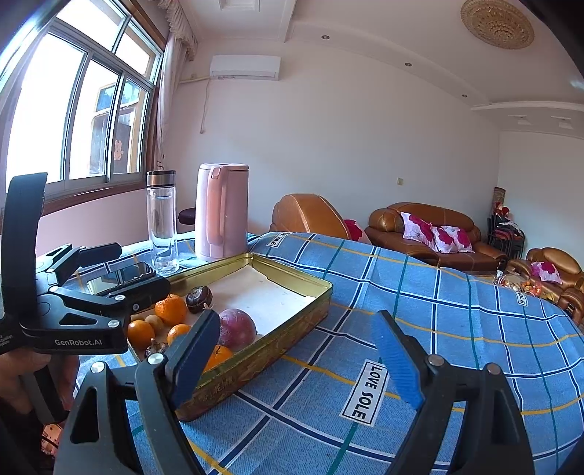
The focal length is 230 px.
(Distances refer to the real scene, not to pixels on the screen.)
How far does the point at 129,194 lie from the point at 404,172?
10.310 feet

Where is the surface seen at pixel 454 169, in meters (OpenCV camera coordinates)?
(2.545, -1.114, 2.756)

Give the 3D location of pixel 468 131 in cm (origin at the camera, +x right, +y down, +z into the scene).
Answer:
(295.6, -186.4, 261.0)

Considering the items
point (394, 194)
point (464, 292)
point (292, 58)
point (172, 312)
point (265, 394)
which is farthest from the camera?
point (394, 194)

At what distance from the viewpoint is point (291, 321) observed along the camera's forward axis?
249 millimetres

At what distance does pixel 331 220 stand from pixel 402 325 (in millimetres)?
1140

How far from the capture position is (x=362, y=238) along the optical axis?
2.08 metres

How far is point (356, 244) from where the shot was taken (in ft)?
1.68

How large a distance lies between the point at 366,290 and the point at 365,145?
2609 millimetres

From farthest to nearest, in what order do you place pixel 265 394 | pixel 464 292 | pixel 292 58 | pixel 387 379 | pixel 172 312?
1. pixel 292 58
2. pixel 464 292
3. pixel 172 312
4. pixel 387 379
5. pixel 265 394

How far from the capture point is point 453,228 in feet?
8.02

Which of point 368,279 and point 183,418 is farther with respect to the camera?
point 368,279

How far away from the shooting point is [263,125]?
2.34m

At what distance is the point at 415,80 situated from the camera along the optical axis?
2.33 m

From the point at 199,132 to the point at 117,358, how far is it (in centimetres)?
262.0

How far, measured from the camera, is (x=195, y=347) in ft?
0.27

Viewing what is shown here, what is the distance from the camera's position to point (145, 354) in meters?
0.19

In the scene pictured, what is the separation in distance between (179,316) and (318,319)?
200mm

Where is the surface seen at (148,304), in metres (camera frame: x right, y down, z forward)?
(-0.100, 0.045, 0.129)

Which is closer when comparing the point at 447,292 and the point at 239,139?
the point at 447,292

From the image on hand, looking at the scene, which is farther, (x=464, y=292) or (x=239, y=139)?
(x=239, y=139)

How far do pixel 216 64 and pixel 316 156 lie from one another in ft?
5.40

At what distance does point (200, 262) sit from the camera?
1.648ft
